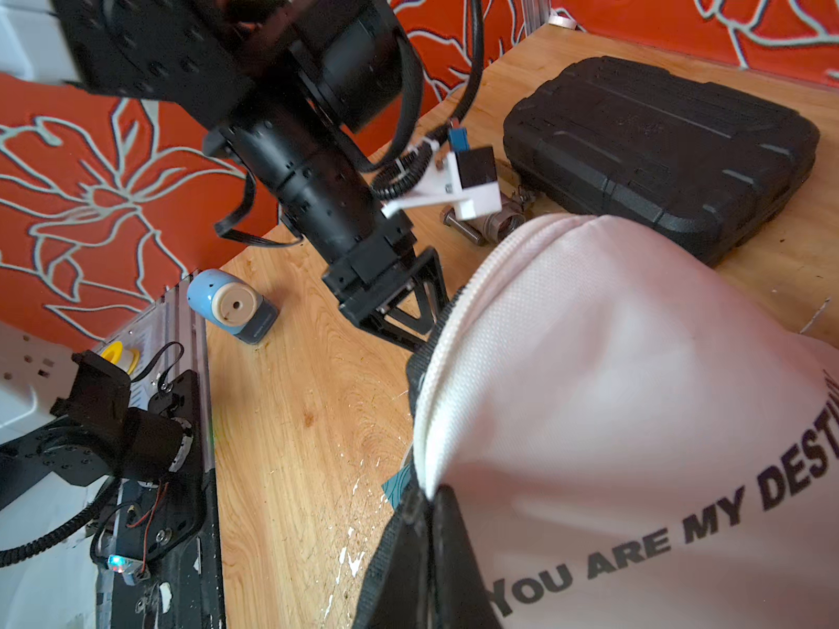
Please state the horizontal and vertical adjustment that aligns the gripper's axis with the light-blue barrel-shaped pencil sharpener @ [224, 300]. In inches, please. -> left 9.4 / down 3.3
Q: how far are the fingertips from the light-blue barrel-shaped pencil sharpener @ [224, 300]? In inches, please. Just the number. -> 15.3
